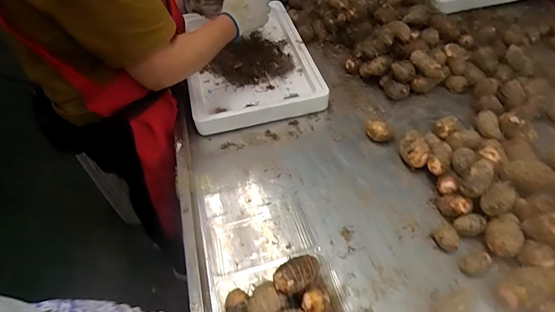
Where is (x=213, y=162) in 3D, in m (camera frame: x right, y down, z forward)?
(-0.132, 0.014, 0.760)

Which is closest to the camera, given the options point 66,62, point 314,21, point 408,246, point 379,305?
point 379,305

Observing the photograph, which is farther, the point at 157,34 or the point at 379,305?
the point at 157,34

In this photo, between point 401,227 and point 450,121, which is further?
point 450,121

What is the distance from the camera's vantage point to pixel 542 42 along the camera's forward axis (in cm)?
94.8

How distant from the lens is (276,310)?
0.475 meters

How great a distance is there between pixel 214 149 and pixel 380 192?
356 millimetres

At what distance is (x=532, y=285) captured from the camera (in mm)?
492

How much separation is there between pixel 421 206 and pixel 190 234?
40.7 cm

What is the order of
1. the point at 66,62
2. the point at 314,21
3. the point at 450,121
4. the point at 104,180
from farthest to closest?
the point at 104,180
the point at 314,21
the point at 450,121
the point at 66,62

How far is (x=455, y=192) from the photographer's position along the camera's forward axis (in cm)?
61.2

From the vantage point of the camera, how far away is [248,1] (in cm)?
77.6

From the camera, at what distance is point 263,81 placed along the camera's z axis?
0.893 meters

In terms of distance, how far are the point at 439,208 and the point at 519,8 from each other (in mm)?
869

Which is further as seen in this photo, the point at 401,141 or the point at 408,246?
the point at 401,141

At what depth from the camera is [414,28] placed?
86.6cm

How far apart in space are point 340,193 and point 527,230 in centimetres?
30.2

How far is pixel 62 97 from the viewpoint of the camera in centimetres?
69.3

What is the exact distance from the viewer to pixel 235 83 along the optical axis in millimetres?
889

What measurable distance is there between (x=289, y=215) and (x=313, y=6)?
704mm

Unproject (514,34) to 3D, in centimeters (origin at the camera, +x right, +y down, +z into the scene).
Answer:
(61.7, -31.5, 90.9)

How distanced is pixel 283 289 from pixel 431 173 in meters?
0.357

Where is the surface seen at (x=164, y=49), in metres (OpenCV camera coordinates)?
(-0.198, -0.189, 0.641)
